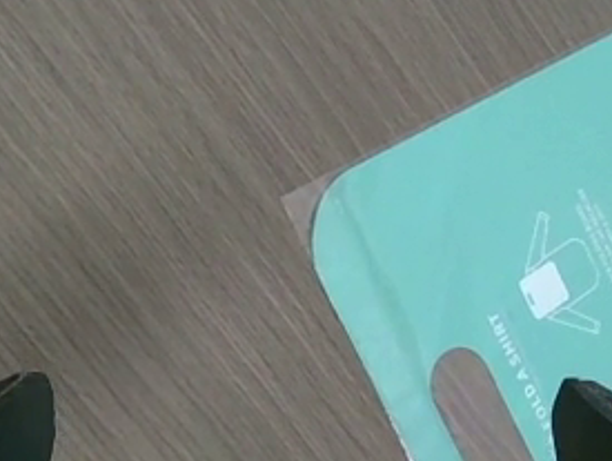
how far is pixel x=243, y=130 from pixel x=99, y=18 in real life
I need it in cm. Roughly 6.5cm
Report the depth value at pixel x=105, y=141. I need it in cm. Roughly 30.8cm
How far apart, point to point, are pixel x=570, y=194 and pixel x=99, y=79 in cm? Roughly 21.3cm
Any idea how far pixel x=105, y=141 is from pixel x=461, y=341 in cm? Roughly 16.1cm
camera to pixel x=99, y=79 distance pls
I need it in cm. Roughly 31.1cm
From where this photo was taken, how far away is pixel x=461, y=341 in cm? Roughly 35.5cm
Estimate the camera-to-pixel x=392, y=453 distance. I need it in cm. Roughly 33.4cm
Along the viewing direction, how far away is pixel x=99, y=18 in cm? Roughly 31.5cm
